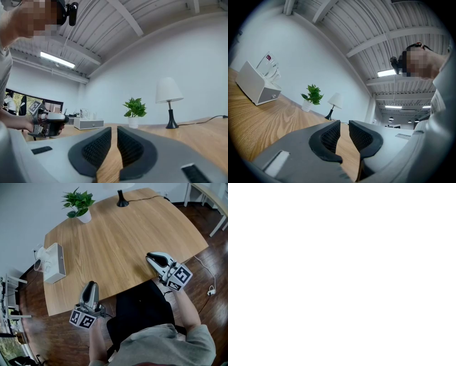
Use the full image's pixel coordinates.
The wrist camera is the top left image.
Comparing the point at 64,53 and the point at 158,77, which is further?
the point at 64,53

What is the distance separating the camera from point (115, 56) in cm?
207.4

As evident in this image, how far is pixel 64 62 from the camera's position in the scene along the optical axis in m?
1.894

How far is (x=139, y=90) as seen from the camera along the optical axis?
1361mm

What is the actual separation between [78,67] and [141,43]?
2.943 m

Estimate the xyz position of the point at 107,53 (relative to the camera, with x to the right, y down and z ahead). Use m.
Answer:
(-0.238, -1.433, 2.373)

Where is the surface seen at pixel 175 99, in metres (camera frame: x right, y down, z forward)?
(0.415, 0.047, 0.375)

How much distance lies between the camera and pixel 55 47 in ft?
5.980

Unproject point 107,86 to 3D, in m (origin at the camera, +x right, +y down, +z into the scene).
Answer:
(-0.189, -0.162, 2.107)

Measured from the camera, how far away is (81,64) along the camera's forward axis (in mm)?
2938

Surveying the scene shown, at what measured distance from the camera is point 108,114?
1835mm

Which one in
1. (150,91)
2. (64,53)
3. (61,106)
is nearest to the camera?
(150,91)

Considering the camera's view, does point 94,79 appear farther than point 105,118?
Yes

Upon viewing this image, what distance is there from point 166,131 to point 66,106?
3.876 meters

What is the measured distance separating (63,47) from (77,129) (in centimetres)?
234.5

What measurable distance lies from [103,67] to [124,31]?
1428mm

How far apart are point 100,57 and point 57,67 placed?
79.54 inches

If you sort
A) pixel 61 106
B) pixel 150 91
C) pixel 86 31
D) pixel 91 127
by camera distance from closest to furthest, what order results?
pixel 91 127
pixel 150 91
pixel 86 31
pixel 61 106

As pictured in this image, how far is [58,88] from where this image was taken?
9.451 ft

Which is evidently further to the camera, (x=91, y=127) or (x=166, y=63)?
(x=166, y=63)

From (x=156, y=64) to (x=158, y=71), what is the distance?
170 millimetres

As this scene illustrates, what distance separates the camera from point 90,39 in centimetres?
180.8

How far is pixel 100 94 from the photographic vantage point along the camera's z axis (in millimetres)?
2305
